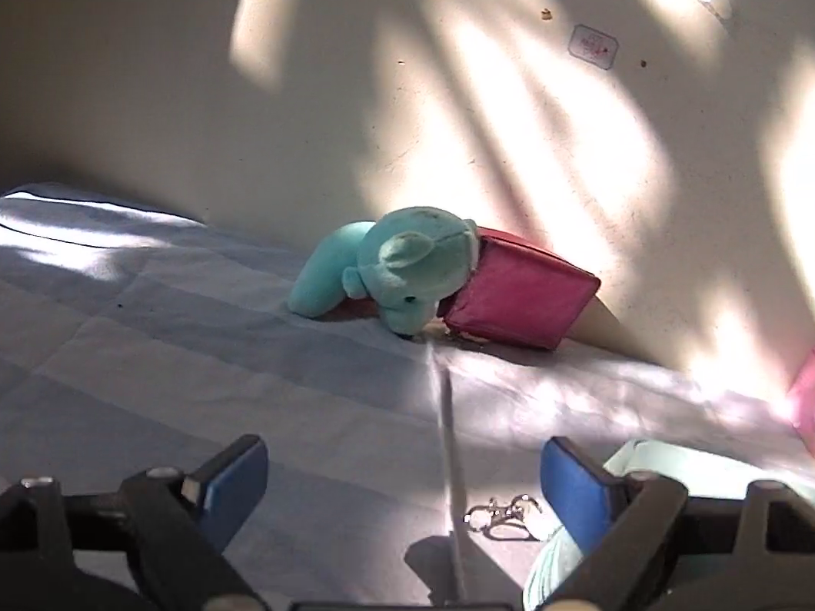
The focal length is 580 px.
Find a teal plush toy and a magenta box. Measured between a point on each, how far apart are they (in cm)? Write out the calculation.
Teal plush toy: at (395, 272), depth: about 31.3 cm
Magenta box: at (518, 299), depth: about 36.9 cm
Difference in the image plane: about 8.0 cm
Depth difference = 36.9 - 31.3 = 5.6 cm
Total distance = sqrt(difference in the image plane^2 + depth difference^2) = sqrt(8.0^2 + 5.6^2) = 9.8 cm
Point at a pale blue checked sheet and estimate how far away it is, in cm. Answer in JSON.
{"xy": [34, 341], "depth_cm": 23.6}
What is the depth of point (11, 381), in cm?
20.8
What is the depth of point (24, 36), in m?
0.379
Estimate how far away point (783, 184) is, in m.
0.376
